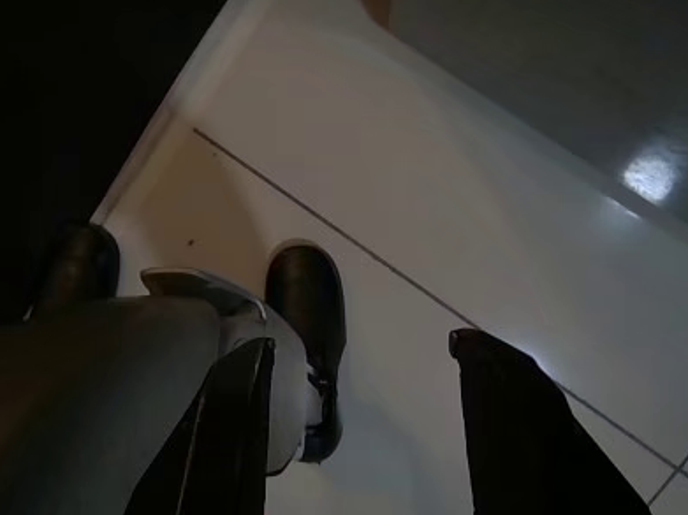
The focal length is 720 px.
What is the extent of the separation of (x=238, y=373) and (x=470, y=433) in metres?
0.035

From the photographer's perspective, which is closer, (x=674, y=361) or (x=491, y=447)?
(x=491, y=447)

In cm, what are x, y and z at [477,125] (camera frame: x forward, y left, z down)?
(61.4, -11.4, -11.4)

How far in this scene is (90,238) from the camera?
629mm

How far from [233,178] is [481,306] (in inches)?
9.57

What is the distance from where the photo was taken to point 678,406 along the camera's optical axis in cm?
61.9

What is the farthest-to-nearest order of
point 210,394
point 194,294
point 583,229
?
point 583,229
point 194,294
point 210,394

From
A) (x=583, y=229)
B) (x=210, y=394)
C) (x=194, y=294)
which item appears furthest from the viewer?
(x=583, y=229)

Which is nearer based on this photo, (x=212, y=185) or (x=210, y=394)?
(x=210, y=394)

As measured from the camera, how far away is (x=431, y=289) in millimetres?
621

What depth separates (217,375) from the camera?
96 millimetres

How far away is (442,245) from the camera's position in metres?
0.620

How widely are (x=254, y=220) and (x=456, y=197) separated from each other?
178 millimetres

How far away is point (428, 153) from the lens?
618mm

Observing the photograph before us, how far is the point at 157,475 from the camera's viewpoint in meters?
0.079

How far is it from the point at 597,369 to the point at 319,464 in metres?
0.252

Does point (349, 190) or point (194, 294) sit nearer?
point (194, 294)

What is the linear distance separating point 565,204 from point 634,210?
57 millimetres

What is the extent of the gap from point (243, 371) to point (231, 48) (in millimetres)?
559

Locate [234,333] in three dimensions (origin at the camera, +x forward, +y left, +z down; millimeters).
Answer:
(345, 53, 36)

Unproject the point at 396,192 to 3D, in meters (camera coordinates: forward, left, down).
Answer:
(0.620, -0.045, -0.057)

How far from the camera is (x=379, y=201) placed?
0.620 m

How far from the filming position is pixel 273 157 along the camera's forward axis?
62.0 cm
